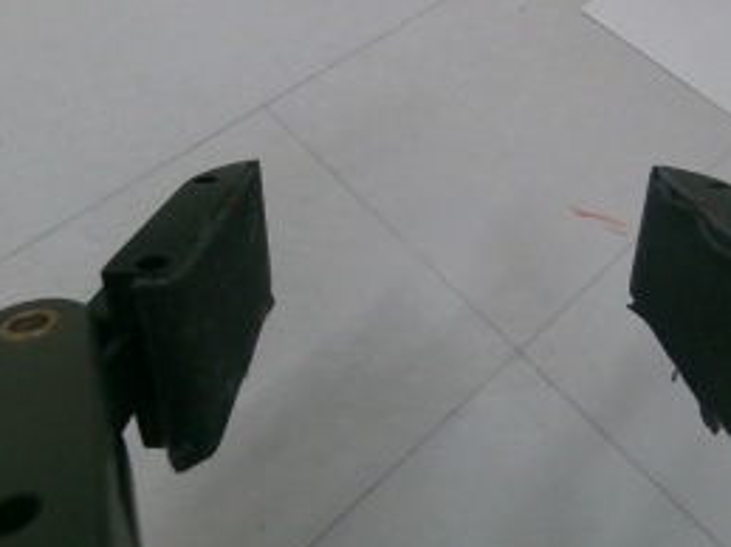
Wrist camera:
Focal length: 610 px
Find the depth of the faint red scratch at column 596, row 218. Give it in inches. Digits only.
5.8
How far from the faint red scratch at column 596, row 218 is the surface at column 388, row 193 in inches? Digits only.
2.0
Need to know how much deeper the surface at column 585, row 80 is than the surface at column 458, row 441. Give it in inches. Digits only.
1.8
